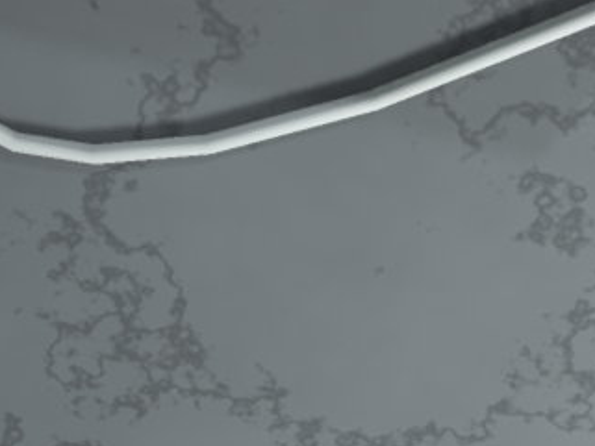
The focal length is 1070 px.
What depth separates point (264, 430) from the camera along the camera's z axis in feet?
1.222

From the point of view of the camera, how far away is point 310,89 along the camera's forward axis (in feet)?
1.014

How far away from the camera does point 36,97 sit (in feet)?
1.043

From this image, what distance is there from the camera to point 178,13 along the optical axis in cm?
30.2

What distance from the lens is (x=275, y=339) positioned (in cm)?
35.3

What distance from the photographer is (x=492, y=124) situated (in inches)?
12.18

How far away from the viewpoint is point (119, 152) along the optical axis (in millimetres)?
318
